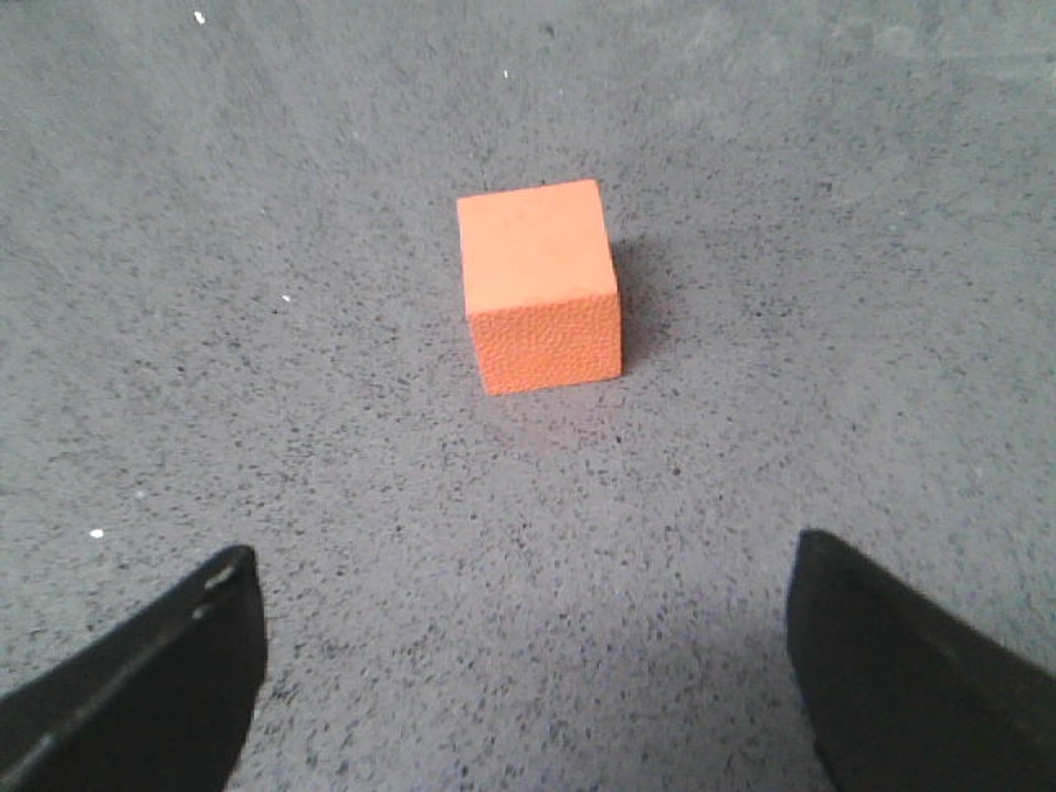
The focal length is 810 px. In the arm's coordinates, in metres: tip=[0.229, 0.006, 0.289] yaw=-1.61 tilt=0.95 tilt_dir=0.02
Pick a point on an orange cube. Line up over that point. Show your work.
Orange cube: at (537, 256)
Where the gripper would land: (598, 785)
Error right in the picture ≈ -0.009 m
Error up in the picture ≈ 0.177 m
Picture right, in the arm's axes = (cos(yaw), sin(yaw)) = (cos(-1.61), sin(-1.61)) = (-0.039, -0.999)
Picture up, in the arm's axes = (-sin(yaw), cos(yaw)) = (0.999, -0.039)
Move = error right · picture right + error up · picture up = -0.009 · (-0.039, -0.999) + 0.177 · (0.999, -0.039) = (0.177, 0.002) m
New position = tip + move = (0.229, 0.006) + (0.177, 0.002) = (0.406, 0.008) m
Length of the move = √(0.177² + 0.002²) = 0.177 m
Lined up already (within 0.02 m)? 0.177 ≥ 0.02, so no
